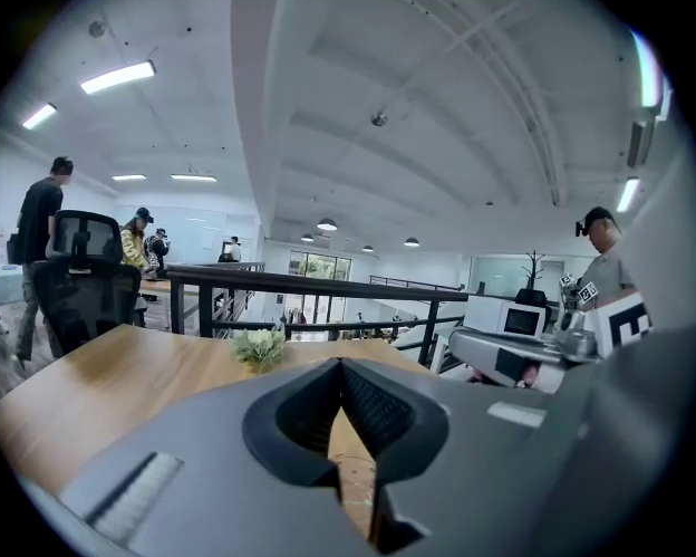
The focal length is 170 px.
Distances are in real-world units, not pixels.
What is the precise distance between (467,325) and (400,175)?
392.7 cm

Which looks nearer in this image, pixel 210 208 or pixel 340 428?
pixel 340 428

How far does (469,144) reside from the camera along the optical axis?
2150 millimetres

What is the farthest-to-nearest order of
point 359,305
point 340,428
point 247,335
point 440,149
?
point 359,305 > point 440,149 > point 247,335 > point 340,428

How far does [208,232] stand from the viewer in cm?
374.9

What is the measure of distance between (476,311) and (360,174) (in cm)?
411.4

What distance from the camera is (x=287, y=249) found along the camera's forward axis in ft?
20.728

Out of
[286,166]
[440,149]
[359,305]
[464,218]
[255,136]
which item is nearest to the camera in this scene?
[255,136]

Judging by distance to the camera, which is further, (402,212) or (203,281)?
(402,212)

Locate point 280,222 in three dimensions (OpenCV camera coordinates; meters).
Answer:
(-2.613, -2.178, 6.076)

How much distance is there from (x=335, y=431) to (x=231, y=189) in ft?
18.400

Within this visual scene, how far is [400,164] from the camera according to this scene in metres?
3.311

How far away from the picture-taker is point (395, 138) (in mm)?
2571

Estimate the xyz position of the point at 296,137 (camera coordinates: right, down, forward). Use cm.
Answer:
(-101.3, -280.7, 268.2)

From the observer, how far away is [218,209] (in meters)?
3.863

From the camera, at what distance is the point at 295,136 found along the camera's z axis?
2650mm

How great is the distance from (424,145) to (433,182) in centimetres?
134.3

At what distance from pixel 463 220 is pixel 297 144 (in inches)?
206.91

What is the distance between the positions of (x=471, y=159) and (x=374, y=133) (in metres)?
2.023

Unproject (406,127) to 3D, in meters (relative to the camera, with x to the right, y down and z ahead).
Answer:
(1.022, -2.591, 2.239)

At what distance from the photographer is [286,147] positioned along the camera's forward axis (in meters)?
2.969

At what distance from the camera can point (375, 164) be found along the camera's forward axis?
11.281 ft
